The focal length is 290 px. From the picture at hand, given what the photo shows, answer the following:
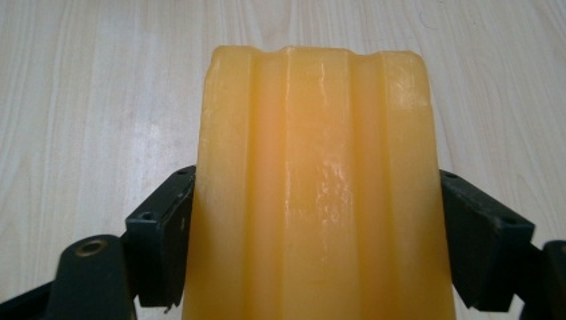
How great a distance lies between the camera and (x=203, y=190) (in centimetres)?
7.8

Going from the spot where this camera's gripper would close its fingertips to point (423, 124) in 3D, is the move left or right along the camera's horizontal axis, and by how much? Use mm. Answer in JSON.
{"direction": "right", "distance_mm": 31}

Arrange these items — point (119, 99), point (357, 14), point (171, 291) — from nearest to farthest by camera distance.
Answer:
point (171, 291), point (119, 99), point (357, 14)

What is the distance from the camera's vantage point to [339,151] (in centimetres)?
7.9

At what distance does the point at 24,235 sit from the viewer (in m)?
0.183

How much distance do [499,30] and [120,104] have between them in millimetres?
323

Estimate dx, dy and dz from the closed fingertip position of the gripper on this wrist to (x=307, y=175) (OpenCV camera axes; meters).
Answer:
(-0.002, -0.002, -0.036)

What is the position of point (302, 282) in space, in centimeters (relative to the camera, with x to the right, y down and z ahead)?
(0.5, 3.0, 7.1)

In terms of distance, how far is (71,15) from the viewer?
23.1 centimetres

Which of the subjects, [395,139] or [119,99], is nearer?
[395,139]

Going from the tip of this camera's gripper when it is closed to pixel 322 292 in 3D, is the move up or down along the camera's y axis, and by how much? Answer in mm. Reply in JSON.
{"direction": "down", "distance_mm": 26}

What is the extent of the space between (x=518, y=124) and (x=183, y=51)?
0.273 meters

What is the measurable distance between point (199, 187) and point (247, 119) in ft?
0.075

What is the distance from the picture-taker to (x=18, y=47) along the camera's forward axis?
0.721 feet

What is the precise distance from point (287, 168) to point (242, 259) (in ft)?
0.086

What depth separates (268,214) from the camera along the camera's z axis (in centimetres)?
7.6

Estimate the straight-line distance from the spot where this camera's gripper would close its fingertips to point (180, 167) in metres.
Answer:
0.121

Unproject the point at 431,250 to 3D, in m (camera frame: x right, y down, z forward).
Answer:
(0.039, 0.024, 0.075)

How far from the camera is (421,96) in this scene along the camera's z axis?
8.4 centimetres

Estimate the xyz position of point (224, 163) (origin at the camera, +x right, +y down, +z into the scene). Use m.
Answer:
(-0.016, 0.001, 0.079)

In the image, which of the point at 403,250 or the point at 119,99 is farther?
the point at 119,99

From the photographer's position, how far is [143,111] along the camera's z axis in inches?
8.39

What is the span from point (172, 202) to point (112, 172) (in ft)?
0.517

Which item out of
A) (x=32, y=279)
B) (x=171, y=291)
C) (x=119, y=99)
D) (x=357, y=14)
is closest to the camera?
(x=171, y=291)

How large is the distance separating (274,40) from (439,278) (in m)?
0.212

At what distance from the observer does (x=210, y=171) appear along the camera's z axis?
0.258 ft
